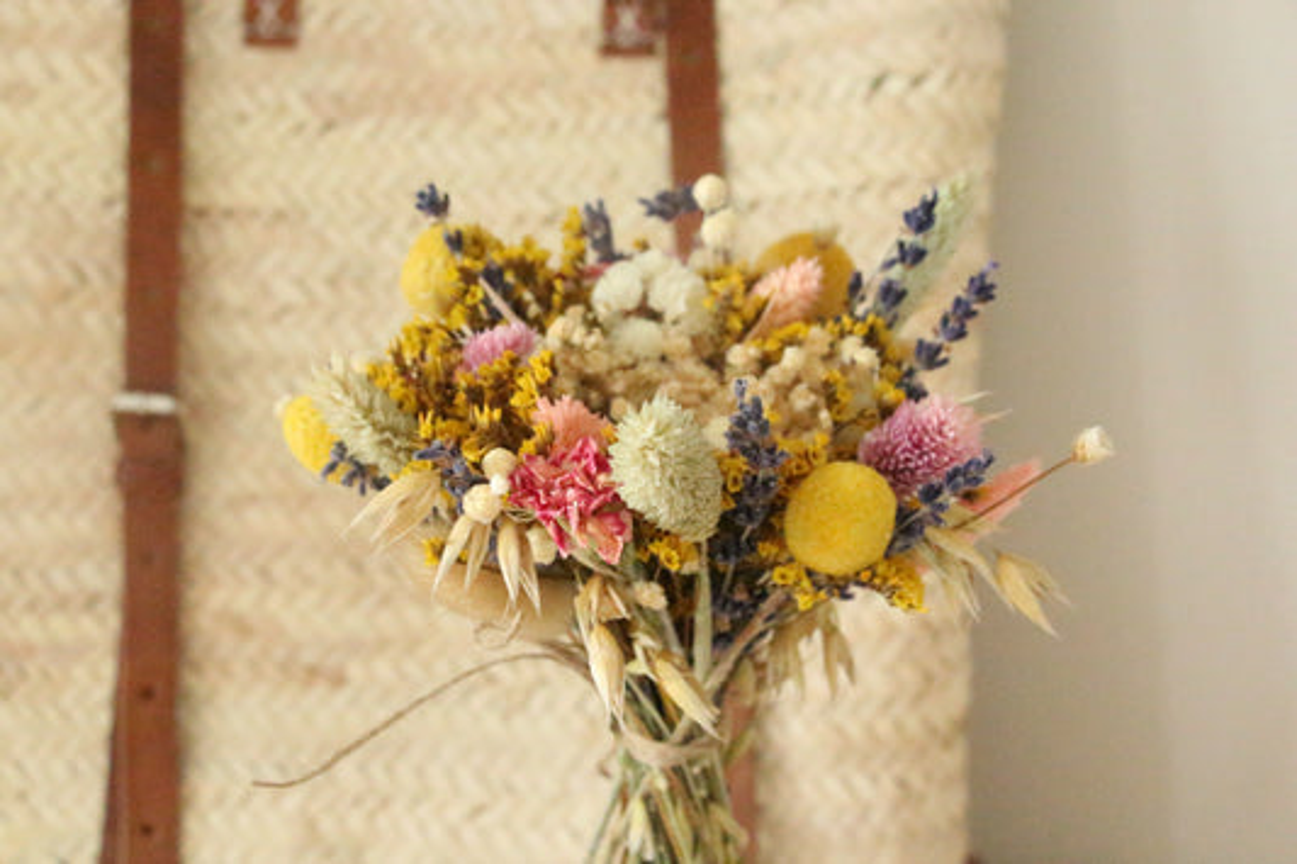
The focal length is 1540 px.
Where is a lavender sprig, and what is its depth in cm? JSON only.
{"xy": [753, 480], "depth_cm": 36.2}
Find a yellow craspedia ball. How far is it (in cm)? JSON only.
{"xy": [840, 519], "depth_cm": 35.5}
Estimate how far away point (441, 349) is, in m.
0.396
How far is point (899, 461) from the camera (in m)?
0.368
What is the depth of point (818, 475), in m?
0.362
